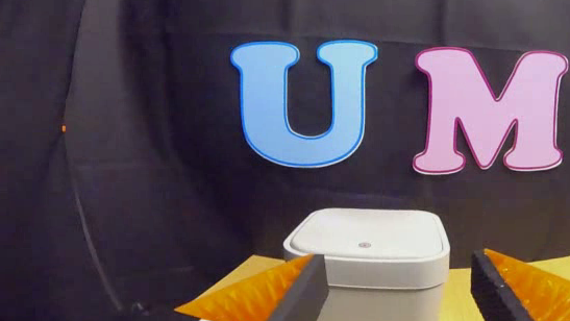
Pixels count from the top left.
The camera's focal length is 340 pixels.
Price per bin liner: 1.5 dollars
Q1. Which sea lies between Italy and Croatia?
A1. The Adriatic Sea

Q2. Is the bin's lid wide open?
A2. No, it's closed.

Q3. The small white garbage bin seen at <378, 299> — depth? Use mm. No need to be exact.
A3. Around 364mm.

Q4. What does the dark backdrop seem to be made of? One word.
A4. Fabric

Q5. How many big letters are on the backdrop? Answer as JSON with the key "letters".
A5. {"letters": 2}

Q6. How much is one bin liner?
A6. One bin liner costs 1.5 dollars.

